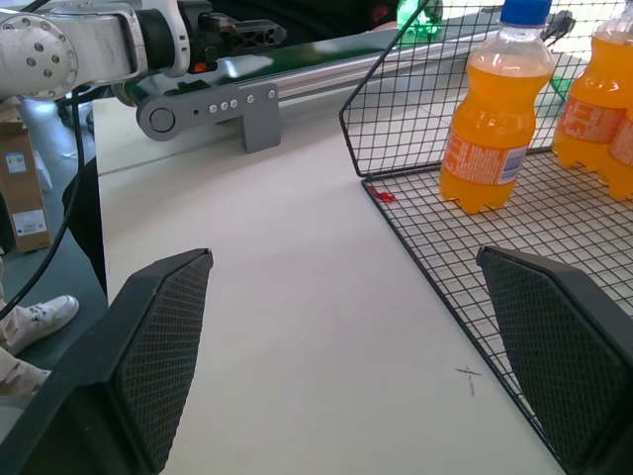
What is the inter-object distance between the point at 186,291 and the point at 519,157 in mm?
288

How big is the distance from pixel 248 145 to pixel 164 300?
0.357 metres

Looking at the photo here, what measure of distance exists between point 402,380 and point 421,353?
22mm

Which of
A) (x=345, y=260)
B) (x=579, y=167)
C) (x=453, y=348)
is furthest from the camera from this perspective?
(x=579, y=167)

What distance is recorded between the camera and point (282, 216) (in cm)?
33.2

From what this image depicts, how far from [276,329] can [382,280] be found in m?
0.082

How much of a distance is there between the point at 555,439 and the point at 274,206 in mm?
290

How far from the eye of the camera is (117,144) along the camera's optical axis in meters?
0.440

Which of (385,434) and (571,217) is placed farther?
(571,217)

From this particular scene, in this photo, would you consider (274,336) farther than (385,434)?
Yes

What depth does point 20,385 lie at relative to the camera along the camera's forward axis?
88.8 cm

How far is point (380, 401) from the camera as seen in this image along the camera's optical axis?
207 millimetres

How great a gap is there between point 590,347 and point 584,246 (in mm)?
283

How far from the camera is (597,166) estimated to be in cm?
36.6

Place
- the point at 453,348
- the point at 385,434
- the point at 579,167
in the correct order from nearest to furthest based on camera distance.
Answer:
the point at 385,434 < the point at 453,348 < the point at 579,167

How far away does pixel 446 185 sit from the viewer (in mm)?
332

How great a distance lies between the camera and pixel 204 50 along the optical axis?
0.356 metres

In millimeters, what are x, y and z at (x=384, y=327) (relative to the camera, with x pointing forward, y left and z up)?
(244, -44, -56)

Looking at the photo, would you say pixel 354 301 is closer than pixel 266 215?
Yes

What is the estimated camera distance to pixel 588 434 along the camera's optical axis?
64 millimetres

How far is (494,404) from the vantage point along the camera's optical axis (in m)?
0.205

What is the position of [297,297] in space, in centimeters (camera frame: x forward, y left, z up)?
(26.3, 1.1, -4.1)

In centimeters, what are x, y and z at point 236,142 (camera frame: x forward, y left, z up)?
(43.4, 8.5, 10.4)
